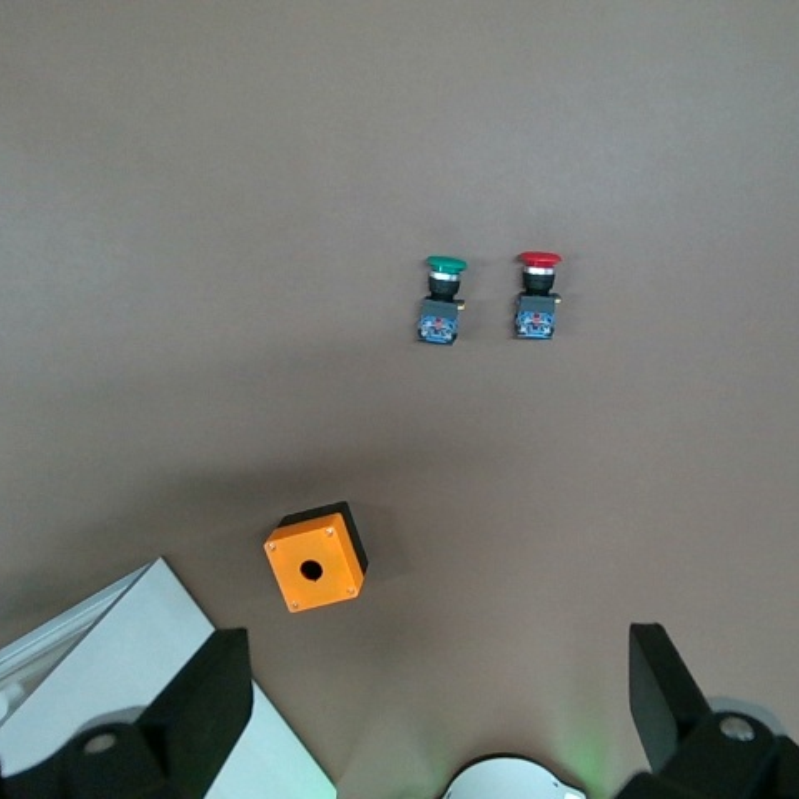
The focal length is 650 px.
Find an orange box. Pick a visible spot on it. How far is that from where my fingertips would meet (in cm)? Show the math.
Where the fingertips would meet: pixel (440, 636), depth ≈ 16.4 cm
Orange box: pixel (315, 550), depth ≈ 61.8 cm
Forward = object depth - fingertip depth = 61.8 - 16.4 = 45.4 cm
Right of the fingertips ≈ -15.0 cm
Down from the fingertips ≈ 8.3 cm
Straight-line distance = √(forward² + right² + down²) = √(45.4² + (-15.0)² + 8.3²) = 48.5 cm
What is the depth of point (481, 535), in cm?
68.2
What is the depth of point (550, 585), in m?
0.697
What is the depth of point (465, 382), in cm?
64.2
